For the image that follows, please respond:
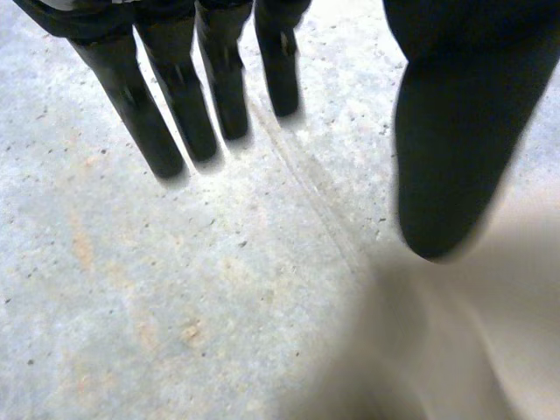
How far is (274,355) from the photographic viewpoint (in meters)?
0.450

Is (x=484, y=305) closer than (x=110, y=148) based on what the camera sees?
Yes

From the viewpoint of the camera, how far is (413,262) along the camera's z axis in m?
0.511

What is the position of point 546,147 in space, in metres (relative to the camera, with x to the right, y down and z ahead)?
(0.475, -0.117, 0.609)

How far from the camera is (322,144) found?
59.3cm

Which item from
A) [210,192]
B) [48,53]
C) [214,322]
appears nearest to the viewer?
[214,322]

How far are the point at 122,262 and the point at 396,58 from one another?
0.632 meters

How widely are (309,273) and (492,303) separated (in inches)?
10.48

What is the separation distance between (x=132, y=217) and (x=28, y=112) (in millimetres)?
293

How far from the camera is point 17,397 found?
419mm

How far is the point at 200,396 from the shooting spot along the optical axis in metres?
0.427

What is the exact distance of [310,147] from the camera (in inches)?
23.19

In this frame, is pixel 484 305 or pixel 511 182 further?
pixel 511 182

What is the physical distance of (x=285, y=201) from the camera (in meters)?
0.545

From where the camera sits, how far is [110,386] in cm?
42.8

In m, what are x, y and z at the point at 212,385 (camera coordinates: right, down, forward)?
(-0.087, 0.219, 0.433)

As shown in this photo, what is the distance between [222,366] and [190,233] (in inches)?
7.60
